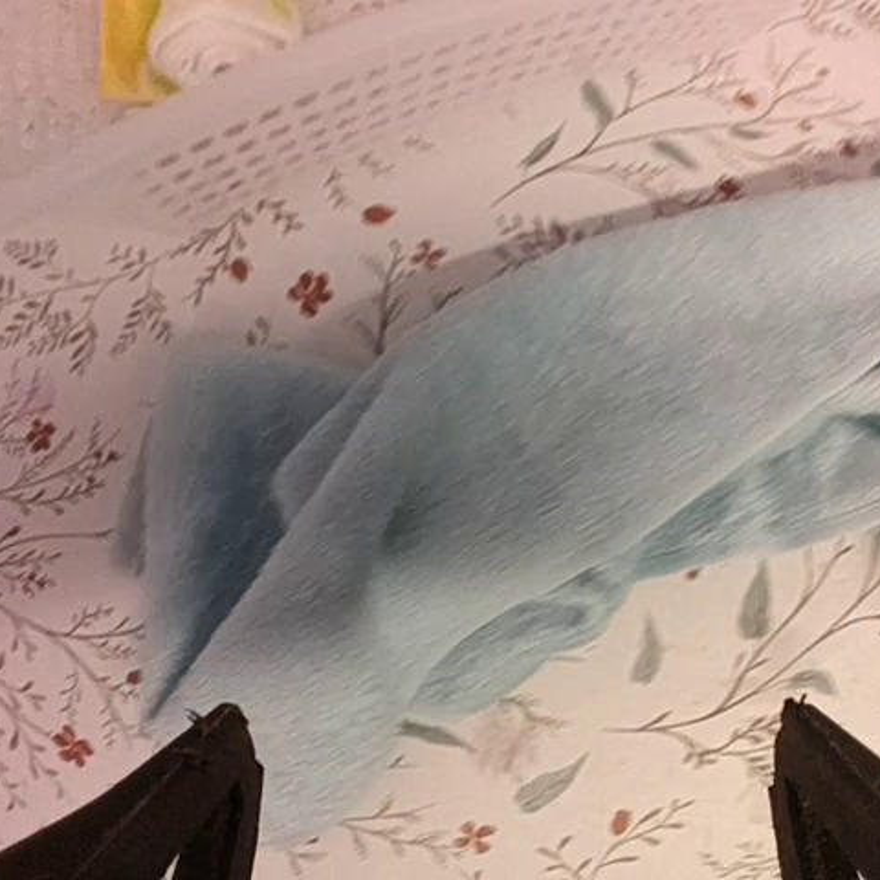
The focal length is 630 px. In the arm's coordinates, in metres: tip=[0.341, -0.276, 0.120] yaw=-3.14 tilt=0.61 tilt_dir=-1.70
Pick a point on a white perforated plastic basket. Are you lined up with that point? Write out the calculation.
White perforated plastic basket: pixel (28, 145)
Going straight down, the gripper lands at: (487, 636)
Error right in the image ≈ -0.228 m
Error up in the image ≈ 0.208 m
Image right, in the arm's axes = (cos(yaw), sin(yaw)) = (cos(-3.14), sin(-3.14)) = (-1.000, -0.002)
Image up, in the arm's axes = (-sin(yaw), cos(yaw)) = (0.002, -1.000)
Move = error right · image right + error up · image up = -0.228 · (-1.000, -0.002) + 0.208 · (0.002, -1.000) = (0.228, -0.208) m
New position = tip + move = (0.341, -0.276) + (0.228, -0.208) = (0.569, -0.484) m
Distance to move = √(0.228² + (-0.208)²) = 0.309 m
Lined up (within 0.02 m)? 0.309 ≥ 0.02, so no
